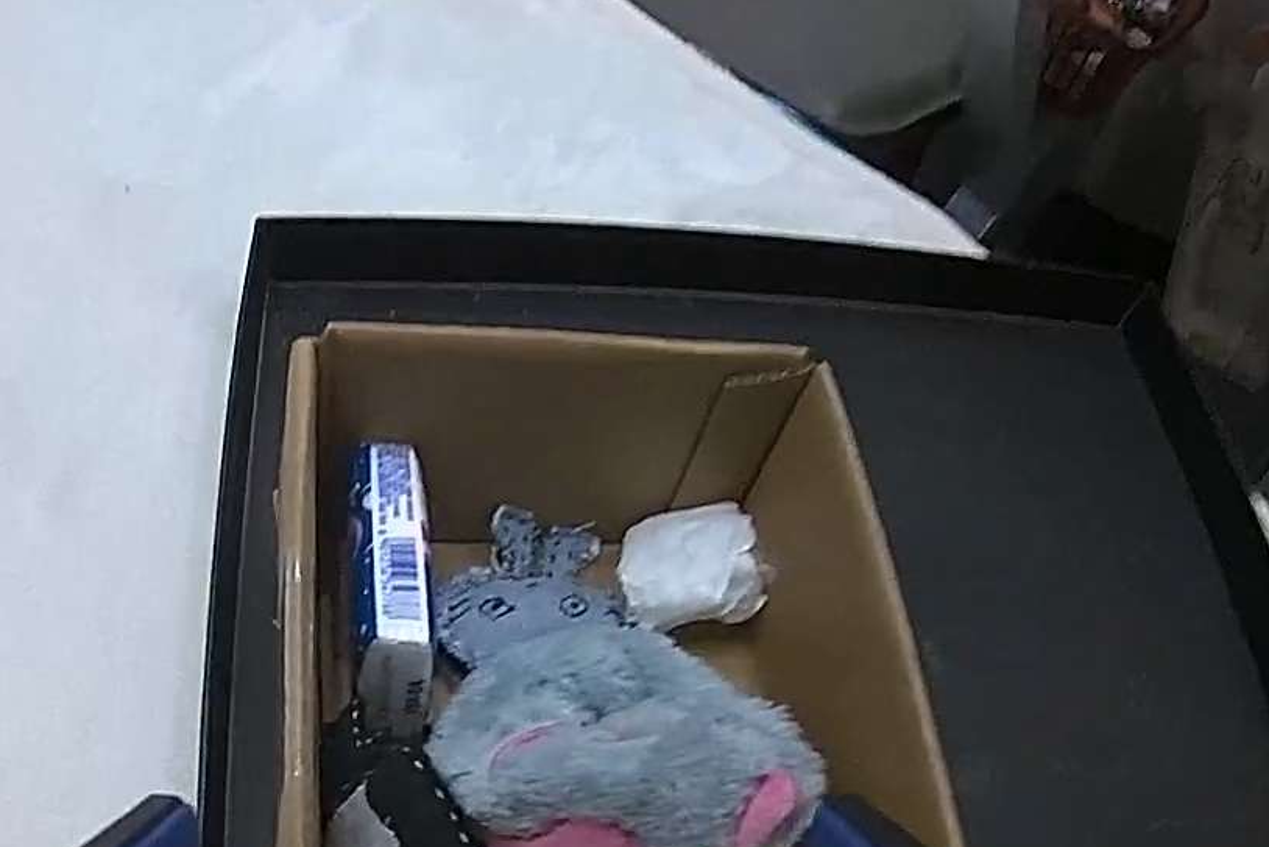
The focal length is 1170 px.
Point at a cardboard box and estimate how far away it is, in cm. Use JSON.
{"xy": [880, 595], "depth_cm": 30.5}
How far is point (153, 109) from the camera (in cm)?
53.9
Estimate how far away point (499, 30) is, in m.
0.61
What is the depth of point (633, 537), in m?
0.38
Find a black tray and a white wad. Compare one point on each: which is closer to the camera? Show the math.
Black tray: pixel (1067, 465), depth: about 46.6 cm
White wad: pixel (691, 567), depth: about 36.5 cm
Compare the depths: 36.5 < 46.6
Closer to the camera: white wad
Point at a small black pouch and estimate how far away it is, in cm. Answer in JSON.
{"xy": [399, 846], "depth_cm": 29.3}
